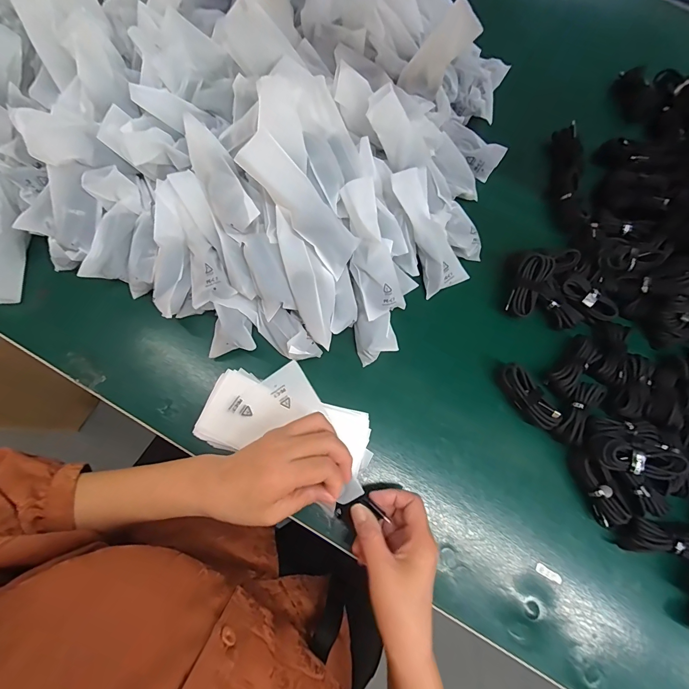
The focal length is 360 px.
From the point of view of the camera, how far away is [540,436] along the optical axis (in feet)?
1.323

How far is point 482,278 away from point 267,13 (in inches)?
15.87

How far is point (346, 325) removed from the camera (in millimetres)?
409

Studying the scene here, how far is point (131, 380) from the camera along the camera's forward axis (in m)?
0.410

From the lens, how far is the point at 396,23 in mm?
445

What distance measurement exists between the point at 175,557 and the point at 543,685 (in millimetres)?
1311

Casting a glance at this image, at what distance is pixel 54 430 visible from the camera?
0.964 m

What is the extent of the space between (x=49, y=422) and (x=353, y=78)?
42.23 inches

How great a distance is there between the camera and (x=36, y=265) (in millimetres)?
426

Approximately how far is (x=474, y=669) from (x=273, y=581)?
1.118m

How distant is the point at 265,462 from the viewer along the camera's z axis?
29.8cm

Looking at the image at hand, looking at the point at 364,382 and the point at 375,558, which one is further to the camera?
the point at 364,382

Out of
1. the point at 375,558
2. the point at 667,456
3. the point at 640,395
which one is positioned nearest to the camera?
the point at 375,558

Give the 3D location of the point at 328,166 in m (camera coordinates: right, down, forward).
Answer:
(-0.017, -0.192, 0.385)

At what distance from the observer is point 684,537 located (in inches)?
14.13

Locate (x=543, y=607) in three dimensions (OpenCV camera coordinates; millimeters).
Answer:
(201, 267, 361)

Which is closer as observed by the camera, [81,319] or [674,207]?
[81,319]

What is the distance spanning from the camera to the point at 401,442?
15.82 inches

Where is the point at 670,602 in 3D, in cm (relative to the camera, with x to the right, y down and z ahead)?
(33.8, 26.8, 36.9)

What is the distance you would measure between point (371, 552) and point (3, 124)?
596 mm

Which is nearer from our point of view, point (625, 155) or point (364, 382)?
point (364, 382)

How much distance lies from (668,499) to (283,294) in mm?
474

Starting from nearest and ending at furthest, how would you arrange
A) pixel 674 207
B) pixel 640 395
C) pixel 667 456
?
pixel 667 456 < pixel 640 395 < pixel 674 207
